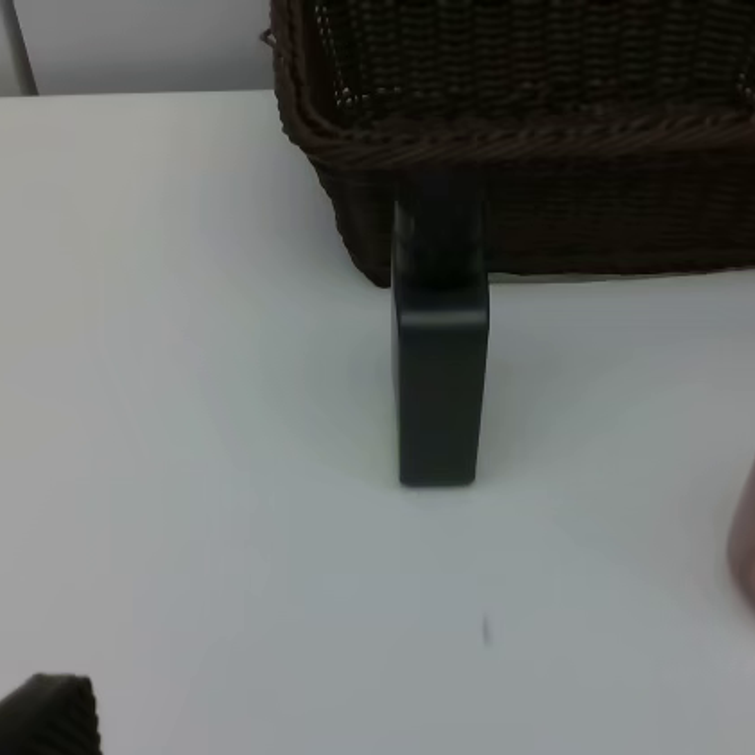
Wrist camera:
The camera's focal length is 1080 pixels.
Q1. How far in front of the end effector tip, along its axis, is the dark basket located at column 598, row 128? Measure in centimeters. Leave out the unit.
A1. 38.1

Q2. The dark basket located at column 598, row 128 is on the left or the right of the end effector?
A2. right

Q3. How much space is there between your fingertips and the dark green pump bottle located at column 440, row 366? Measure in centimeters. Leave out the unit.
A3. 28.3

